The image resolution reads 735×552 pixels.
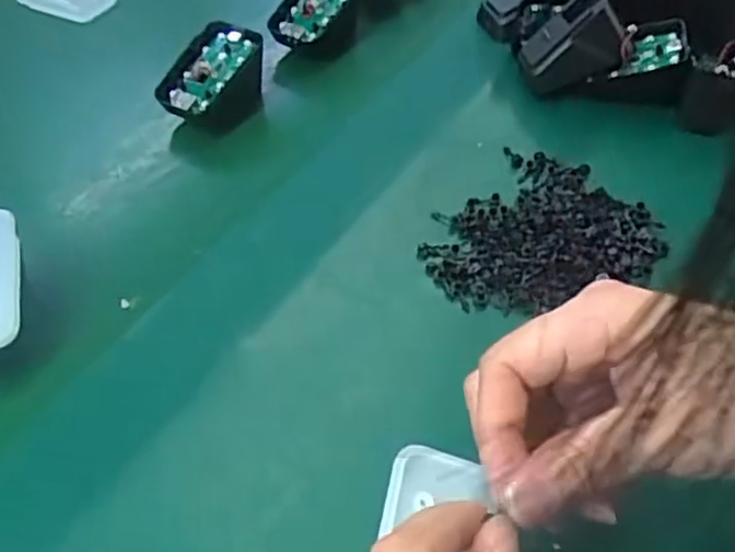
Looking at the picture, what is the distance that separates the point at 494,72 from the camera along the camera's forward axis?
503 mm

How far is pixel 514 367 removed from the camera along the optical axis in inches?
9.05

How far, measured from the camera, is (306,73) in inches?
19.67

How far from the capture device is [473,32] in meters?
0.532

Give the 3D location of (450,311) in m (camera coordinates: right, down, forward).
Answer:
(0.041, 0.018, 0.363)

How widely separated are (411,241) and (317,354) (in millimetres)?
87

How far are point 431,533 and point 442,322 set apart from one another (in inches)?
7.01

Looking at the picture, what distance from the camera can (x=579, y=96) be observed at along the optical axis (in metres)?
0.476

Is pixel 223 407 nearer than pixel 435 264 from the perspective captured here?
Yes

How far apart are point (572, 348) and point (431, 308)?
141mm

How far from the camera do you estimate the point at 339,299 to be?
354 millimetres

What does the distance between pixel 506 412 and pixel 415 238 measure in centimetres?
17.5

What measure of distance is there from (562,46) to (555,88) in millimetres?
27

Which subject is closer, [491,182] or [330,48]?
[491,182]

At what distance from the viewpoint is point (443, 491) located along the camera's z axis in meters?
0.223

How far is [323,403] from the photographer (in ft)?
1.065

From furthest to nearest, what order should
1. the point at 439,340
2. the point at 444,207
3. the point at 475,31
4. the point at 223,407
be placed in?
the point at 475,31 → the point at 444,207 → the point at 439,340 → the point at 223,407

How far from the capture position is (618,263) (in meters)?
0.380

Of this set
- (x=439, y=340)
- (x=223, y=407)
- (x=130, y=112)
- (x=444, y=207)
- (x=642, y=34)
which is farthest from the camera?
(x=130, y=112)

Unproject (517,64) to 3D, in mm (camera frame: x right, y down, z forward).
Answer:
(104, -146, 505)

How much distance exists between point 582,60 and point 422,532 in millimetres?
364

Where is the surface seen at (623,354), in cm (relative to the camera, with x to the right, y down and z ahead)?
(7.8, 2.4, 22.3)
